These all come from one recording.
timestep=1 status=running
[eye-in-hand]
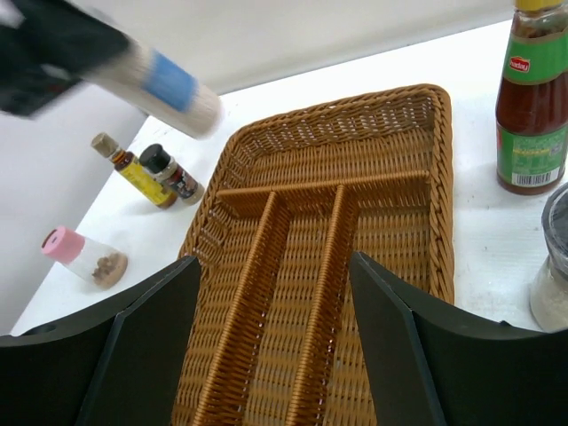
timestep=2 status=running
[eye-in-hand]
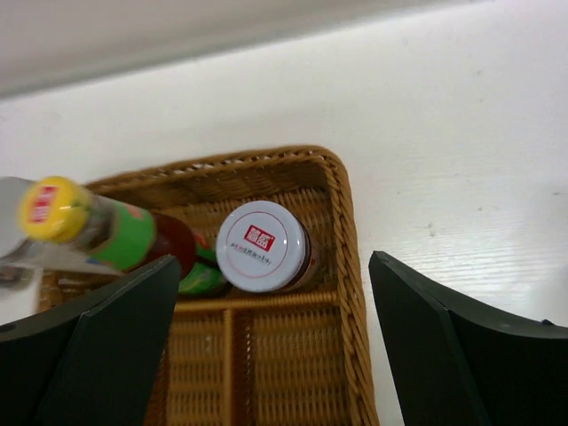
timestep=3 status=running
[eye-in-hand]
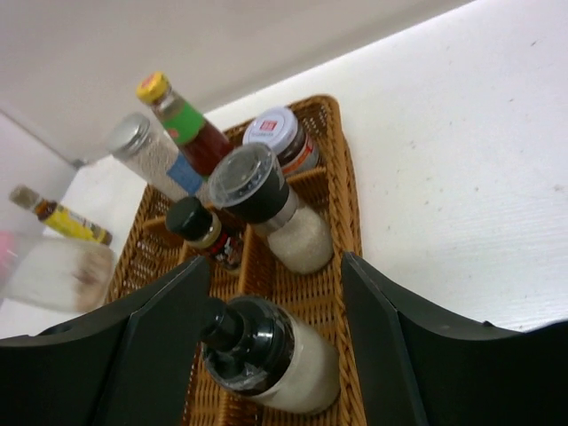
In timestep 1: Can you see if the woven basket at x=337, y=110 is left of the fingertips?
No
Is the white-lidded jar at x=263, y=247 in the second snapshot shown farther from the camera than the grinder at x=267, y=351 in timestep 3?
Yes
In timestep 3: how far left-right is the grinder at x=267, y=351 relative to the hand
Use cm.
0.6 centimetres to the left
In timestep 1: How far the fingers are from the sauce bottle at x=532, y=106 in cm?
23.1 centimetres
